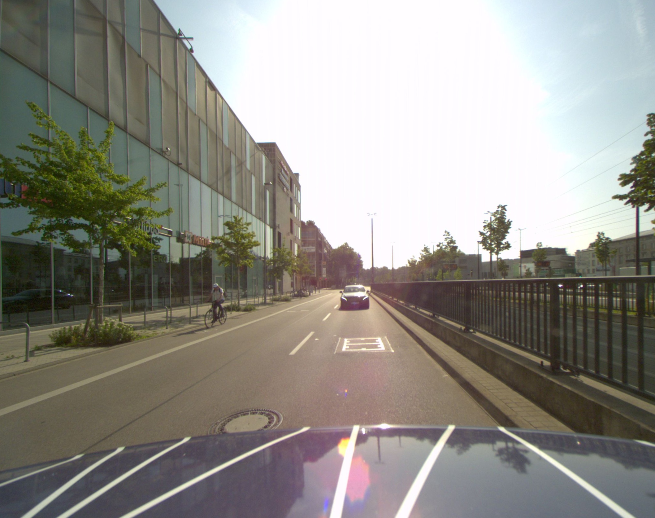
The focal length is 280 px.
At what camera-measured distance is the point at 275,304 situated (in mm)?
24485

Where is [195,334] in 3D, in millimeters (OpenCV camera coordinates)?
(-4812, 2848, 10854)

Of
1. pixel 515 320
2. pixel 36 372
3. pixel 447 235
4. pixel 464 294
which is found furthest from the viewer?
pixel 447 235

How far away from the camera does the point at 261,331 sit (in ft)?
35.3

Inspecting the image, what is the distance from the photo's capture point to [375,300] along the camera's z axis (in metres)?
23.5

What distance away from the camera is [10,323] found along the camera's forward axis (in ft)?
52.2

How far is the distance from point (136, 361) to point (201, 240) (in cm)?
1510

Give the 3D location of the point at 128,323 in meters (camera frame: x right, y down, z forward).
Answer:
(-8.75, 2.97, 13.43)

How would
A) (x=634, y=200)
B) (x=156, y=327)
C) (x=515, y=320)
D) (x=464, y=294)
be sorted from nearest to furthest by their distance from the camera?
(x=515, y=320) < (x=464, y=294) < (x=634, y=200) < (x=156, y=327)

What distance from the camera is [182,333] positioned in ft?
36.4

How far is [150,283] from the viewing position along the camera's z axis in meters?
16.3

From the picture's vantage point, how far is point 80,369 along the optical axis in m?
6.69

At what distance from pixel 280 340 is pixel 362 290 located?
522 inches

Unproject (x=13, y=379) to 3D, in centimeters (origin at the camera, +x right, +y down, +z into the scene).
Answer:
(-609, 241, 603)

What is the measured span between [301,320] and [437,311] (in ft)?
26.0

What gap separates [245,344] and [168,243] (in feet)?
40.3

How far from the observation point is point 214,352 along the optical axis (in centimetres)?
764

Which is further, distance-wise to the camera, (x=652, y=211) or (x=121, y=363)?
(x=652, y=211)

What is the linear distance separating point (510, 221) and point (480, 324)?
1633 cm

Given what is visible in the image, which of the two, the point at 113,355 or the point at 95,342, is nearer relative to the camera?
the point at 113,355

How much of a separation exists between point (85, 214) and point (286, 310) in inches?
485

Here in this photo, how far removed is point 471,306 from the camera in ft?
15.8

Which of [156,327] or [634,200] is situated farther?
[156,327]
